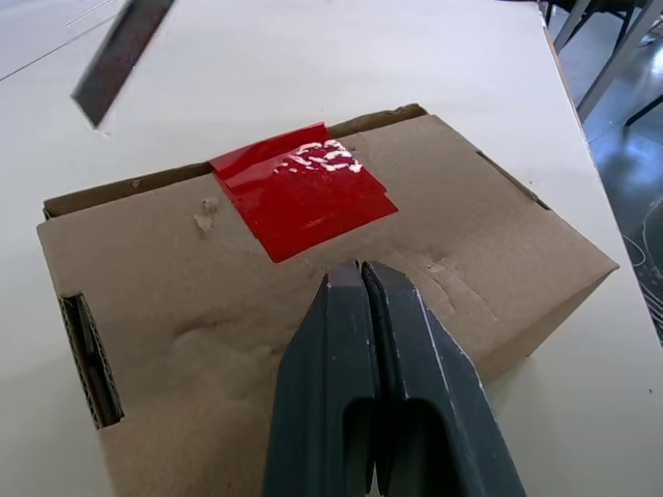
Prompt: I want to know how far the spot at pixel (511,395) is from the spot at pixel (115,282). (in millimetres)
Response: Best guess: 122 mm.

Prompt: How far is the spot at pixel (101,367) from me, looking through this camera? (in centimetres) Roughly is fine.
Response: I'd say 8 cm.

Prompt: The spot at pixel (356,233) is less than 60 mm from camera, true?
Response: No

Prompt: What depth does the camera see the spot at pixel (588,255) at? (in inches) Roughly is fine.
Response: That's 4 in.

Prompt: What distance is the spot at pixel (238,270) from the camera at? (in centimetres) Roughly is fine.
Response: About 10 cm.

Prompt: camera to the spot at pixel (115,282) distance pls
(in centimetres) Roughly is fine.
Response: It's about 10 cm away.

